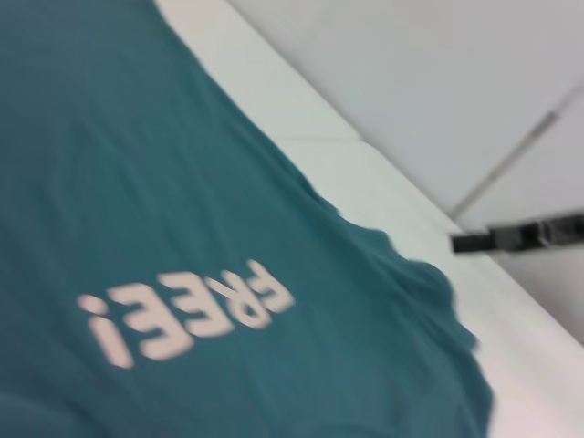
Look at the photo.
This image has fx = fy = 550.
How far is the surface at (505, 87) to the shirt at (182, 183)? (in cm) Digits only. 53.4
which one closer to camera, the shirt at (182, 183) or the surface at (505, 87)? shirt at (182, 183)
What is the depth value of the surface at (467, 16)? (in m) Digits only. 0.814
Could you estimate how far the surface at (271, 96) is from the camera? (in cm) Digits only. 79.8
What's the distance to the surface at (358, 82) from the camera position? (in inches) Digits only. 36.3
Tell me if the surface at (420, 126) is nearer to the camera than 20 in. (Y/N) N
